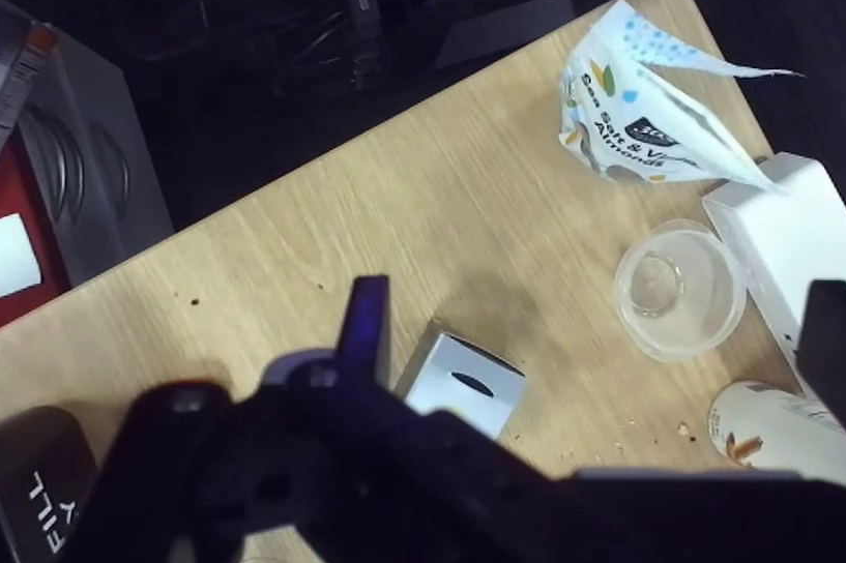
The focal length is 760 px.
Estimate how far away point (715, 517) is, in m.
0.089
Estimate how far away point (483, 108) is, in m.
0.589
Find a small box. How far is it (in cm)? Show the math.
Location: (457, 378)
Edges: (411, 359), (509, 413)
Size in pixels = sqrt((509 - 411)^2 + (413 - 359)^2) = 112 px
Real size: about 7.5 cm
Distance from the camera = focal length * real size / size in pixels = 760 * 7.5 / 112 = 50.9 cm
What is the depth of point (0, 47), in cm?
67.1
